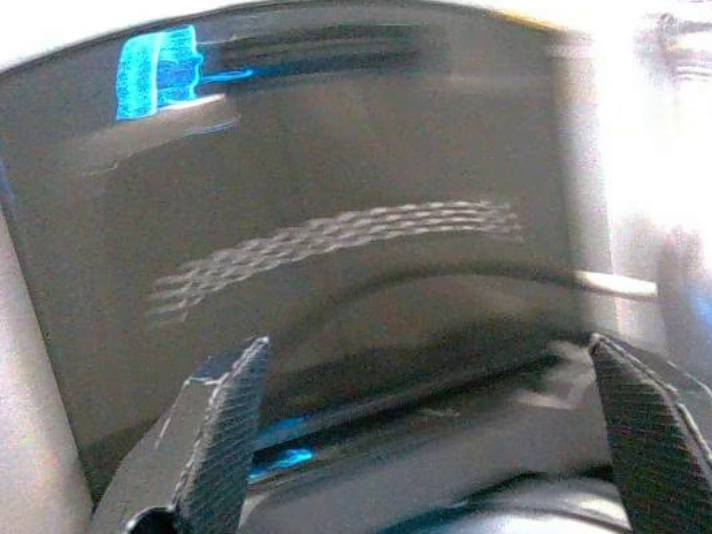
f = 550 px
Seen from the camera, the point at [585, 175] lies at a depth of 17.3 inches.
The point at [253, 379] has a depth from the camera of 3.8 inches.
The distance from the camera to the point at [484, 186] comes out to 16.3 inches.
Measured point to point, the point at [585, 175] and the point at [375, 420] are 10.0 inches apart.
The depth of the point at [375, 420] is 15.7 inches.
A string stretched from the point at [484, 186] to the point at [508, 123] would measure 2.0 inches.
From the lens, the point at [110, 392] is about 13.2 inches away.
